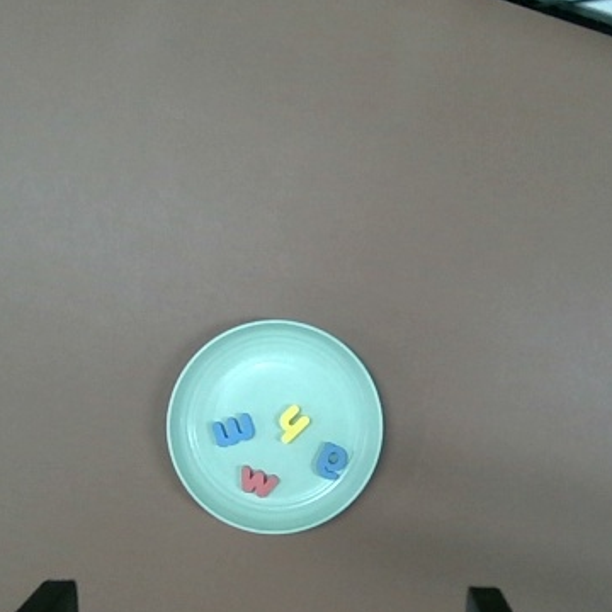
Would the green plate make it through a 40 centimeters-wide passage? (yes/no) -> yes
